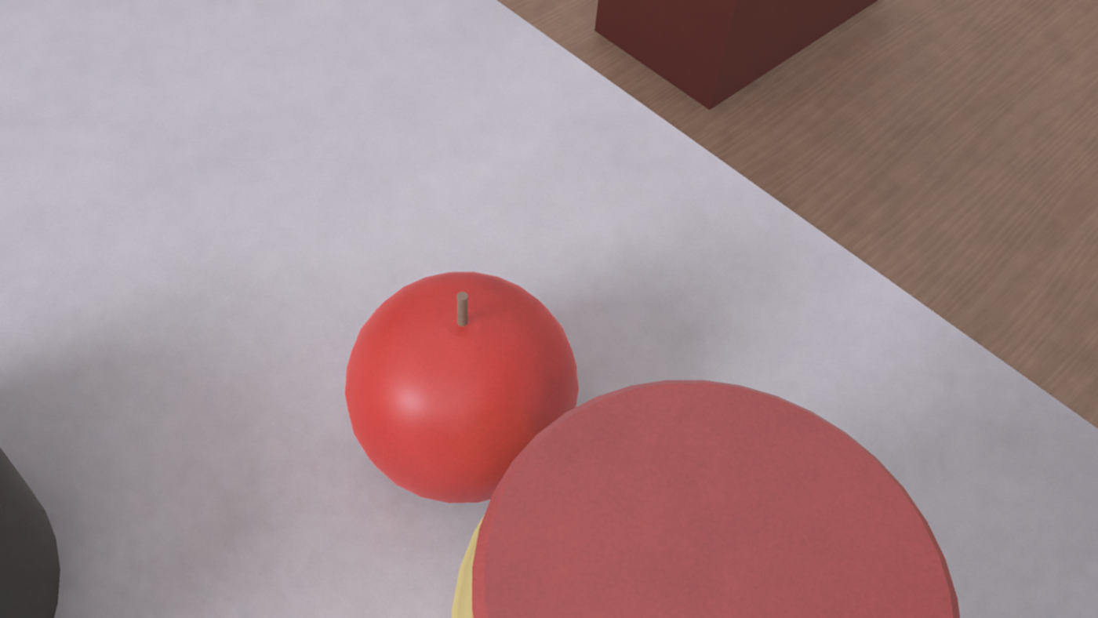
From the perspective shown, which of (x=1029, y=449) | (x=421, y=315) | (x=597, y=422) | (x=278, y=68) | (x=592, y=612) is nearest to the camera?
(x=592, y=612)

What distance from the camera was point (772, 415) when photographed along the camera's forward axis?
0.594 feet

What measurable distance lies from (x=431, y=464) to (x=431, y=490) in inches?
0.43

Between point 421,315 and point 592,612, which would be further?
point 421,315

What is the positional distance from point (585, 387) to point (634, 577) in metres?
0.14

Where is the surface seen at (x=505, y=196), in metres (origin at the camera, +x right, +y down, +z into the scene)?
(-0.015, -0.038, 0.343)

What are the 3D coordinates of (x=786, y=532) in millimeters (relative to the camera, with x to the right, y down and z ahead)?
(39, 37, 167)

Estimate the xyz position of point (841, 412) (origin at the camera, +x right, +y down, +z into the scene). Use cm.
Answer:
(8.7, 3.1, 29.8)

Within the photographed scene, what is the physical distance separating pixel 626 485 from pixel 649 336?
143mm

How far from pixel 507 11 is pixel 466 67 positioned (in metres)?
0.04

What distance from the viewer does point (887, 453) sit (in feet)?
0.95

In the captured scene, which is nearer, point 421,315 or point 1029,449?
point 421,315

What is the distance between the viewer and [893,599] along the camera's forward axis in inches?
6.34

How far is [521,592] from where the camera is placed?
0.518 ft

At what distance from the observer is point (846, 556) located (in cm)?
16.5

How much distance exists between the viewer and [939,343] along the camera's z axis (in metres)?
0.32

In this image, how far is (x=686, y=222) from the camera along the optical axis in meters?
0.34

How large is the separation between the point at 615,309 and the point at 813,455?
0.14 m

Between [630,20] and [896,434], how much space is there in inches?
55.82

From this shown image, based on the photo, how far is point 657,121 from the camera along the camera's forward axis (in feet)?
1.22

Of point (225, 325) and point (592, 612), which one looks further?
point (225, 325)

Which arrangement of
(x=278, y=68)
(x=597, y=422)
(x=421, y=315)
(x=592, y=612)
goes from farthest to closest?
1. (x=278, y=68)
2. (x=421, y=315)
3. (x=597, y=422)
4. (x=592, y=612)

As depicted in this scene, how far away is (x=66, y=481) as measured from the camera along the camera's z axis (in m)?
0.27
